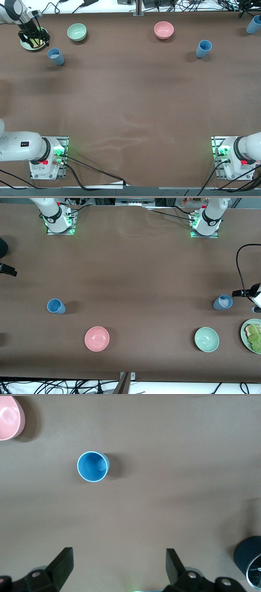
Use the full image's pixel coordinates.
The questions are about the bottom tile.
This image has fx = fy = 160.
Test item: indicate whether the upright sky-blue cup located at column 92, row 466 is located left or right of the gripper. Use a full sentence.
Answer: Relative to the end effector, the upright sky-blue cup located at column 92, row 466 falls on the left.
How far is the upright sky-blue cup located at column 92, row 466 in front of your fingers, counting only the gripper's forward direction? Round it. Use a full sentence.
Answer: Moving straight along its axis, the tool tip reaches the level of the upright sky-blue cup located at column 92, row 466 after 0.35 metres.
